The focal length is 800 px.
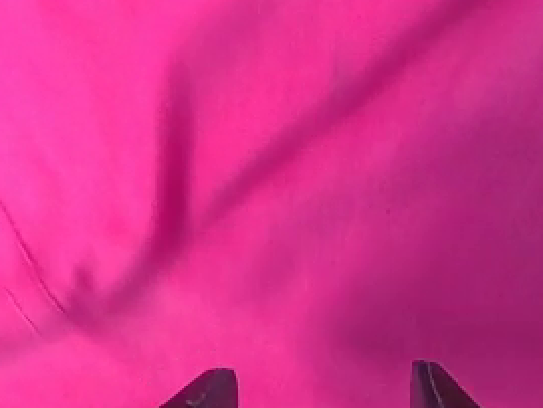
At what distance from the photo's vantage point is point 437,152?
0.142 metres

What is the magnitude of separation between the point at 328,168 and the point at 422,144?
1.9 cm

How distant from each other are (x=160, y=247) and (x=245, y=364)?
3.3 cm

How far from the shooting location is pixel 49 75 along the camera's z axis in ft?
0.549

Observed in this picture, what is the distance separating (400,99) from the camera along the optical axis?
5.53 inches

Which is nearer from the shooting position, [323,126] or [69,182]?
[323,126]

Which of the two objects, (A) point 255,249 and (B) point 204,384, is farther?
(A) point 255,249

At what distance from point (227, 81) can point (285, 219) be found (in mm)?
29

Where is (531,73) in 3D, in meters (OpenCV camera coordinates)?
(0.043, -0.021, 0.130)

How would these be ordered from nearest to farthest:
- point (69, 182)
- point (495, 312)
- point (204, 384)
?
point (204, 384) < point (495, 312) < point (69, 182)

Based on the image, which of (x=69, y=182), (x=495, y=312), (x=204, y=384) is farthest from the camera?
(x=69, y=182)

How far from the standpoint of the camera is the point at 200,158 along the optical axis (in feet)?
0.526

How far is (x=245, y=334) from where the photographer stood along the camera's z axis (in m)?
0.176

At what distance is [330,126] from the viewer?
0.484 ft

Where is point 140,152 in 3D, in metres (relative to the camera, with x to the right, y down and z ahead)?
(-0.026, -0.010, 0.166)

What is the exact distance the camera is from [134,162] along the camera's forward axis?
16.7 cm

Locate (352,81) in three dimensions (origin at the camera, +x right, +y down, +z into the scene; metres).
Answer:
(0.014, -0.021, 0.142)

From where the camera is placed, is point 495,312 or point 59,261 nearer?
point 495,312

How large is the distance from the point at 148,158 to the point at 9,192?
0.040 meters

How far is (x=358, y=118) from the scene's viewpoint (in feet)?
0.475

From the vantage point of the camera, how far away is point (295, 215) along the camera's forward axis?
15.8cm

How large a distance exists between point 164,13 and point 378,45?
3.9 cm
